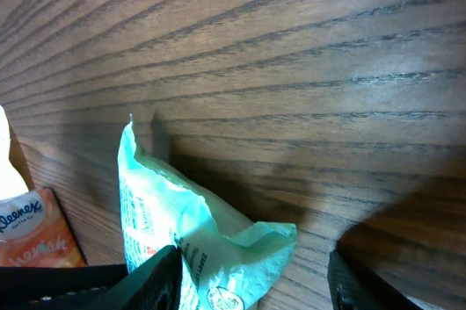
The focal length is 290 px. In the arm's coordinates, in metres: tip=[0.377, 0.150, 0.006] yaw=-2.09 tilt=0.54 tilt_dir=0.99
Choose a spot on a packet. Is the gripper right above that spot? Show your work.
Packet: pixel (237, 251)
Where the gripper would land: (257, 261)
Error right in the image ~ -0.003 m
Error up in the image ~ 0.009 m
Image right, in the arm's axes = (cos(yaw), sin(yaw)) = (cos(-2.09), sin(-2.09)) = (-0.496, -0.868)
Image up, in the arm's axes = (-sin(yaw), cos(yaw)) = (0.868, -0.496)
Move = error right * image right + error up * image up = -0.003 * (-0.496, -0.868) + 0.009 * (0.868, -0.496) = (0.009, -0.002) m
Target = tip + move = (0.377, 0.150) + (0.009, -0.002) = (0.386, 0.148) m
Length of the move = sqrt(0.009**2 + (-0.002)**2) = 0.009 m
Lined up (within 0.02 m)? 0.009 < 0.02, so yes
